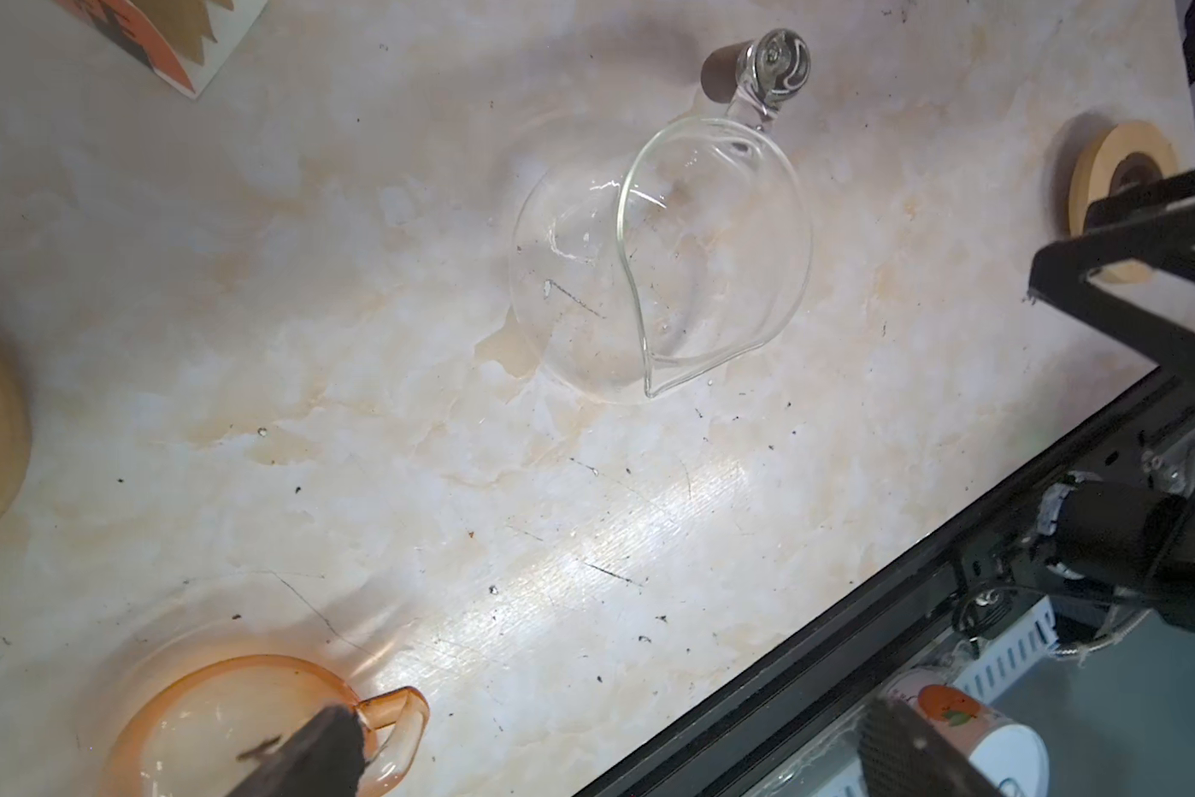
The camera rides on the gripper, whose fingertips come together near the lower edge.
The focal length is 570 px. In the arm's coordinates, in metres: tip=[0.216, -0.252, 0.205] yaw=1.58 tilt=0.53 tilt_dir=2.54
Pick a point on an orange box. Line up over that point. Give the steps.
Orange box: pixel (133, 19)
Where the gripper would land: (474, 512)
Gap right in the image ≈ -0.118 m
Gap up in the image ≈ 0.177 m
Image right, in the arm's axes = (cos(yaw), sin(yaw)) = (cos(1.58), sin(1.58)) = (-0.009, 1.000)
Image up, in the arm's axes = (-sin(yaw), cos(yaw)) = (-1.000, -0.009)
Move = gap right · image right + gap up · image up = -0.118 · (-0.009, 1.000) + 0.177 · (-1.000, -0.009) = (-0.176, -0.120) m
Target = tip + move = (0.216, -0.252) + (-0.176, -0.120) = (0.040, -0.372) m
Distance to move = √((-0.176)² + (-0.120)²) = 0.213 m
Lined up to begin with (within 0.02 m)? 0.213 ≥ 0.02, so no
